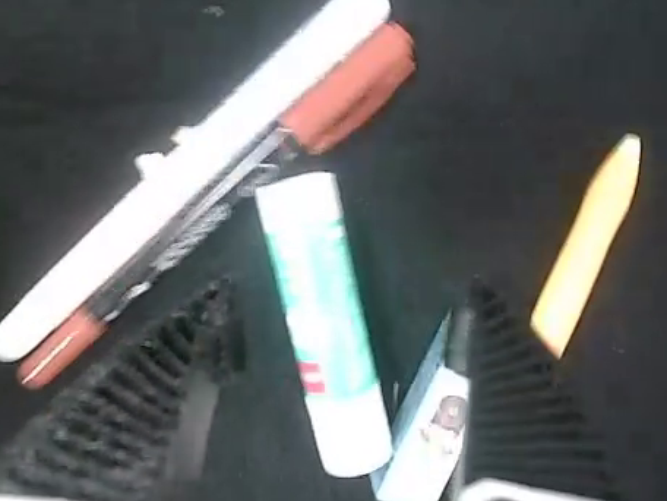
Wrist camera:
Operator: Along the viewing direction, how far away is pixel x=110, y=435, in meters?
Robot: About 0.093 m
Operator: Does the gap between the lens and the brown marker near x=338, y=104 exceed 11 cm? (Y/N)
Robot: Y
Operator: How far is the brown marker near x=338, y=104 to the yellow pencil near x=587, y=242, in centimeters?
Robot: About 7.9 cm
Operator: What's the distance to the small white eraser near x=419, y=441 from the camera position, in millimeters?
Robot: About 182 mm
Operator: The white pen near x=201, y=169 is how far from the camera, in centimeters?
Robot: About 18.1 cm
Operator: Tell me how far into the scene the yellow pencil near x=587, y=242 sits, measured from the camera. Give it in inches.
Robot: About 7.3 in
